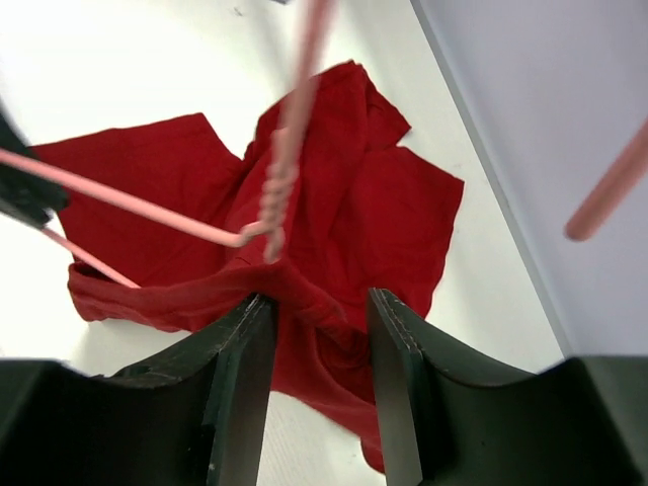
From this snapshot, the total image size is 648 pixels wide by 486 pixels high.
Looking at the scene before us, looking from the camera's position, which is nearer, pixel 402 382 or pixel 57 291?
pixel 402 382

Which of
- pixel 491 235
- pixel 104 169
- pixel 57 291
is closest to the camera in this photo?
pixel 57 291

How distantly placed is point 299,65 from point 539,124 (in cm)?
33.5

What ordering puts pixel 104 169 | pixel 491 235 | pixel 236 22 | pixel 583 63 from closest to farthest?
pixel 104 169 → pixel 583 63 → pixel 236 22 → pixel 491 235

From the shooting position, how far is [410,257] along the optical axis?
1.696 feet

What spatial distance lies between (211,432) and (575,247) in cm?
60.4

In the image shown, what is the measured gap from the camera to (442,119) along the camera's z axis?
1.973ft

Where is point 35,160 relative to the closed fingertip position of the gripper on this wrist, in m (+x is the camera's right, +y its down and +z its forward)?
(-0.126, -0.057, 0.026)

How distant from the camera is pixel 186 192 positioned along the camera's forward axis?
0.439 m

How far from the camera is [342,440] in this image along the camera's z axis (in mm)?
445

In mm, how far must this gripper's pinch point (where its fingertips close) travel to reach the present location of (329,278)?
326

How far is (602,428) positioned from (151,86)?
1.720 feet

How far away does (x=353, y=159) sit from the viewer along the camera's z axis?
1.588 ft

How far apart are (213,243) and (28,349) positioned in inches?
7.76

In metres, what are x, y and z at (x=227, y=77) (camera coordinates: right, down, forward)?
(-0.117, -0.206, 0.498)

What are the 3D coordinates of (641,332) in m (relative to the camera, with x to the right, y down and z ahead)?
(0.405, 0.115, 0.497)

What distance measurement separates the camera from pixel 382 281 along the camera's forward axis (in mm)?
494

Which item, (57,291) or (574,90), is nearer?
(57,291)

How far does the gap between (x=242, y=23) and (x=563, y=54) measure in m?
0.407

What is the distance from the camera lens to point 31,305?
1.242 feet

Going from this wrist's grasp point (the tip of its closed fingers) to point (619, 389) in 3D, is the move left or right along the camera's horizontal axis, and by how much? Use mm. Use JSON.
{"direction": "right", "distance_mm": 24}

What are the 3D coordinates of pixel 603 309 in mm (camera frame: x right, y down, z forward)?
(382, 91, 531)

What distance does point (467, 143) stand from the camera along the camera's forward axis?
23.88 inches

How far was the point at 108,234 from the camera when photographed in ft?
1.334

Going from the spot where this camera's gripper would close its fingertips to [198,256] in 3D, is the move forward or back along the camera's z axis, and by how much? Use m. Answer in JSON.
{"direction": "forward", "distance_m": 0.279}

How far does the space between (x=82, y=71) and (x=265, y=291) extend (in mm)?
447
